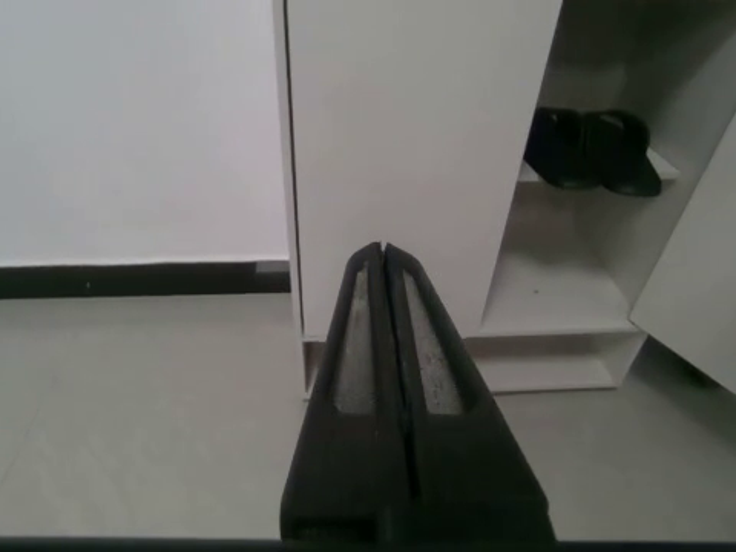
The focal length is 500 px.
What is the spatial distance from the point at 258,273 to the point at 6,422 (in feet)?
1.576

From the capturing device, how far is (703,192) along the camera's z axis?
0.656m

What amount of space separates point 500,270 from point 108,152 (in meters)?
0.688

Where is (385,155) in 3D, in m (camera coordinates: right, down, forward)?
(0.019, -0.132, 0.553)

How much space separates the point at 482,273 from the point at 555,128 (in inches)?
9.86

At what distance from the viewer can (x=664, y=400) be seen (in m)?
0.878

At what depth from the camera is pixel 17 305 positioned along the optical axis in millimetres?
910

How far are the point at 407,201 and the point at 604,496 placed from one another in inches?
21.20

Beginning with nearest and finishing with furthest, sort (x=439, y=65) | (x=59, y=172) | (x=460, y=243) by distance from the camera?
1. (x=439, y=65)
2. (x=460, y=243)
3. (x=59, y=172)

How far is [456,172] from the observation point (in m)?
0.582

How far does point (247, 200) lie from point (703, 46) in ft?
2.303

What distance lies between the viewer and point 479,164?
0.581 m

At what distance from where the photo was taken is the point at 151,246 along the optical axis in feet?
3.040

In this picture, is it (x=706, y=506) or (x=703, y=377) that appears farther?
(x=703, y=377)

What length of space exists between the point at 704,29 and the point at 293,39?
1.792 ft

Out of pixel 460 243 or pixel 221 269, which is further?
pixel 221 269

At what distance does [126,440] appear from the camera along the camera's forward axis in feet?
2.460

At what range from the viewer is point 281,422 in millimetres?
790

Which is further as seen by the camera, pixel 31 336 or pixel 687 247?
pixel 31 336

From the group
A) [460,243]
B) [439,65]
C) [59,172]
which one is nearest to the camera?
[439,65]

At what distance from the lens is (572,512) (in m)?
0.730

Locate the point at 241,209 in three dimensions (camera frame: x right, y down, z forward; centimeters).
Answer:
(-22.9, -12.1, 89.8)

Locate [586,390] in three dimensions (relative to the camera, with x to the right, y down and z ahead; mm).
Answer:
(379, 199, 885)
